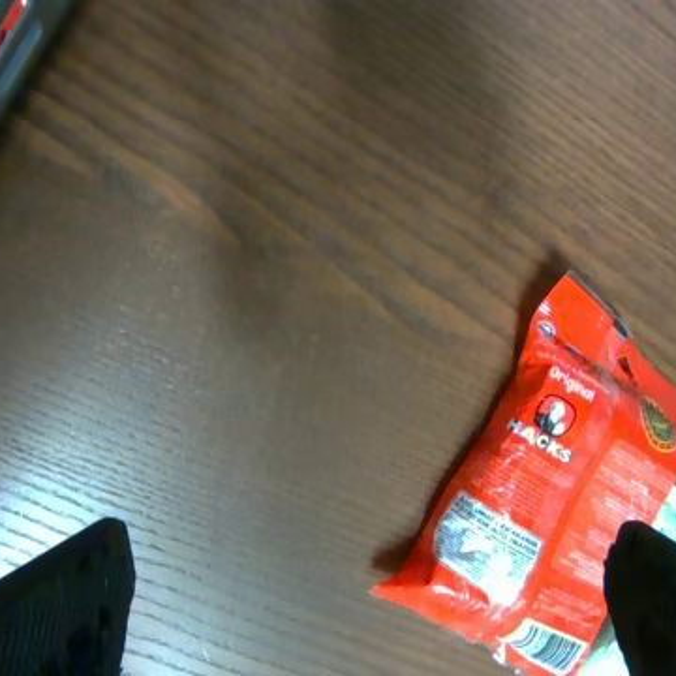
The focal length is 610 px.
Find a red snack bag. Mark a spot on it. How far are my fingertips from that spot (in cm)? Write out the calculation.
Where the fingertips would meet: pixel (359, 555), depth ~ 9.5 cm
Red snack bag: pixel (588, 442), depth ~ 26.4 cm
Forward = object depth - fingertip depth = 26.4 - 9.5 = 16.9 cm
Right of the fingertips ~ 9.8 cm
Down from the fingertips ~ 1.1 cm
Straight-line distance = sqrt(forward**2 + right**2 + down**2) = sqrt(16.9**2 + 9.8**2 + 1.1**2) = 19.6 cm
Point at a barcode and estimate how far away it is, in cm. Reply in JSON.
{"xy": [541, 645], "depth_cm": 26.9}
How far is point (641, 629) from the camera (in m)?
0.085
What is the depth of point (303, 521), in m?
0.266
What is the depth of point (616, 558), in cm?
9.3
